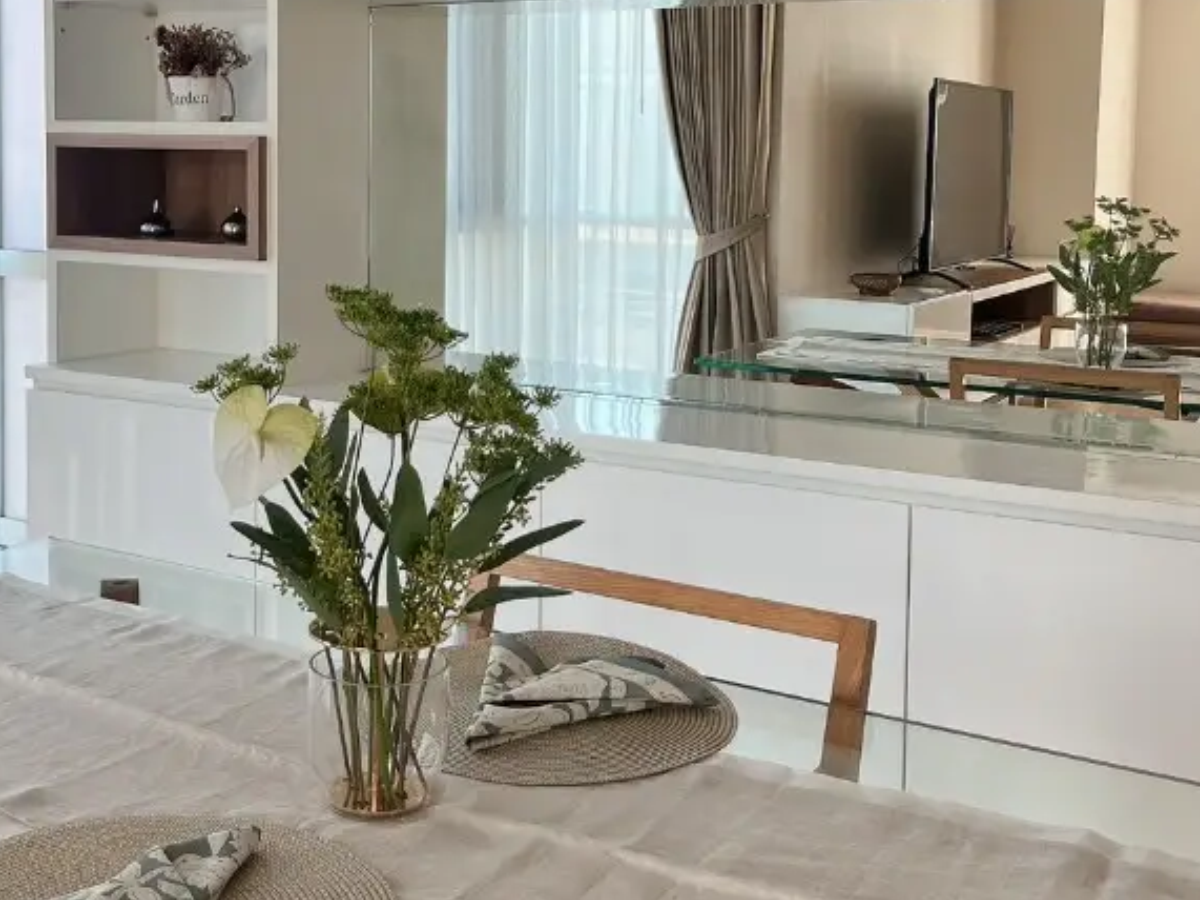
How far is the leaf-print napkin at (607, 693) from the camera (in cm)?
163.9
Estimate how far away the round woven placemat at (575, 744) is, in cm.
155.7
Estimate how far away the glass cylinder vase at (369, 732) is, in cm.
140.4
